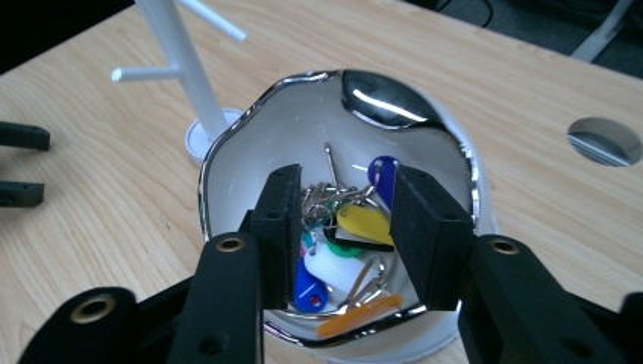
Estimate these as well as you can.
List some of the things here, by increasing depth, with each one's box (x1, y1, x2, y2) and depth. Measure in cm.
- blue key tag: [293, 258, 328, 312]; 18.8 cm
- white bowl: [199, 70, 496, 362]; 19.0 cm
- yellow key tag: [337, 205, 394, 247]; 19.2 cm
- green key tag: [328, 240, 361, 258]; 19.2 cm
- blue key tag: [367, 156, 400, 209]; 19.6 cm
- white mug tree: [112, 0, 246, 162]; 21.1 cm

